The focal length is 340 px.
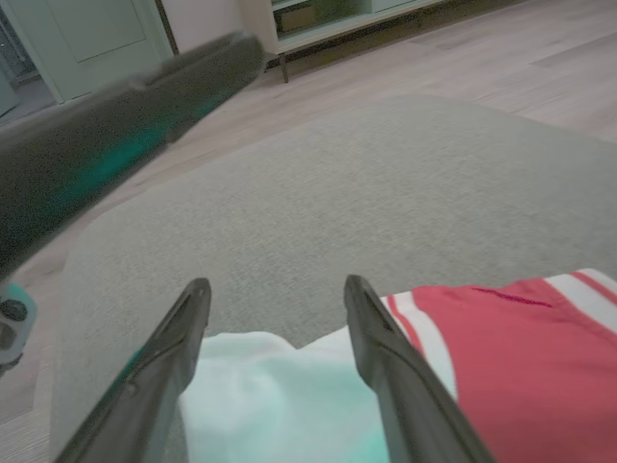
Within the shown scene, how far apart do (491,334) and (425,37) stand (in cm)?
217.4

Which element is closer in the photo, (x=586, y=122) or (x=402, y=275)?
(x=402, y=275)

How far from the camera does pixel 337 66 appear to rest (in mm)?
1885

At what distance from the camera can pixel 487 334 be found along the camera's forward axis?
0.17 m

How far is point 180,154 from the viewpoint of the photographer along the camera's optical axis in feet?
4.52

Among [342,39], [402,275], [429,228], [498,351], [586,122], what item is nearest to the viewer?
[498,351]

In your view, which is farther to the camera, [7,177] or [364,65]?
[364,65]

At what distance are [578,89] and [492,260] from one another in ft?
4.49

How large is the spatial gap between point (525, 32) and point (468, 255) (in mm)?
2041

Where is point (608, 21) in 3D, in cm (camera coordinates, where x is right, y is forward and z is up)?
(138.0, 172.2, 97.0)

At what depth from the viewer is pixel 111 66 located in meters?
2.53

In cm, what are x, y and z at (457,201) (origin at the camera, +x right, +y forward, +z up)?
(10.5, 25.8, 2.0)

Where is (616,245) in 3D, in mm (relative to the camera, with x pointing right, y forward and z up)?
(172, 204, -8)

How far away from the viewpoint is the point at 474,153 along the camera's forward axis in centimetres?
31.1

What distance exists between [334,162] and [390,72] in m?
1.51

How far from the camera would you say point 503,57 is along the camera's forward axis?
1.56 meters

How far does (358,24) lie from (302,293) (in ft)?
6.32

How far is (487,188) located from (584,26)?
6.699ft

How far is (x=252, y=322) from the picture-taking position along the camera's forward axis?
203 mm

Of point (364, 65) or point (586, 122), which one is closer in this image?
point (586, 122)

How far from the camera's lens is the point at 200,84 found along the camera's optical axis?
99 mm

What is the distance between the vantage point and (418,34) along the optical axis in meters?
2.07

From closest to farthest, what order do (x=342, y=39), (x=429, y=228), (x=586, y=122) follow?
1. (x=429, y=228)
2. (x=586, y=122)
3. (x=342, y=39)
